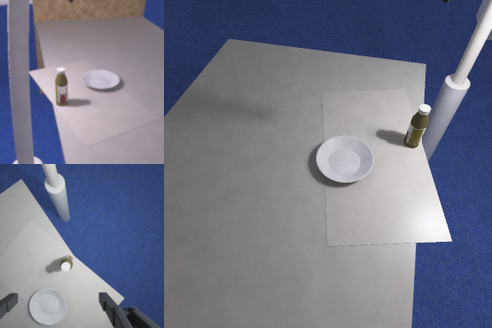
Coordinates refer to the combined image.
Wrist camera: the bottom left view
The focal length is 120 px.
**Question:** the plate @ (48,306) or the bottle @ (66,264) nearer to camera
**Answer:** The closer one is the bottle.

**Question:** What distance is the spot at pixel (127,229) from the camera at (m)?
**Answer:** Roughly 1.223 m.

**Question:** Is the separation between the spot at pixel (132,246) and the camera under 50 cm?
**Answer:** No.

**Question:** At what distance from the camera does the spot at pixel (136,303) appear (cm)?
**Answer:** Roughly 125.0 cm.

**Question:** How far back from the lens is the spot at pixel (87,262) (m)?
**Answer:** Approximately 1.203 m.

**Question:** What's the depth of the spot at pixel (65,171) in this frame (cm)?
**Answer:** About 116.3 cm.

